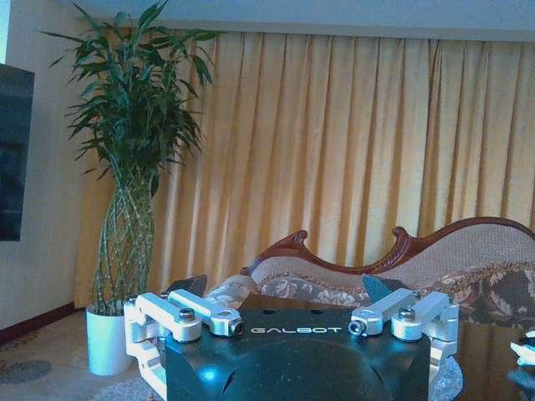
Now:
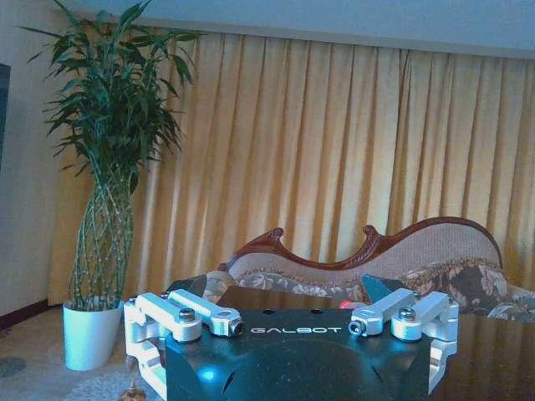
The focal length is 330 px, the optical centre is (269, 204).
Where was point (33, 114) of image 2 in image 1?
[57, 119]
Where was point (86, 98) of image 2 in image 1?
[107, 101]
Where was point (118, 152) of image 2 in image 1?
[138, 155]
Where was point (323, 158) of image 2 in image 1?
[349, 157]
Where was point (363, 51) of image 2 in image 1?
[389, 43]
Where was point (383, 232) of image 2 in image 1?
[414, 234]
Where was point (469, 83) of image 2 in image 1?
[507, 73]
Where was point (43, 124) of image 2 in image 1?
[65, 128]
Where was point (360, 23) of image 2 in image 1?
[386, 13]
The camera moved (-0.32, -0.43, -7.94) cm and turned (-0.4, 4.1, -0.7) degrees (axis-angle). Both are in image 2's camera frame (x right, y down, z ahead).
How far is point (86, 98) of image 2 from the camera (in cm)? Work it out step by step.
In image 1: (107, 101)
Lens distortion: small
With the camera's turn undone = (107, 101) rotated by (0.4, -4.1, 0.7) degrees = (78, 92)
Parallax in x = 78 - 86 = -8 px, too small to triangulate
Depth: about 179.7 cm
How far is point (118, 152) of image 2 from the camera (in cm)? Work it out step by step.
In image 1: (138, 155)
Lens distortion: small
With the camera's turn undone = (138, 155) rotated by (0.4, -4.1, 0.7) degrees = (110, 149)
Parallax in x = 110 - 118 = -8 px, too small to triangulate
Depth: about 190.9 cm
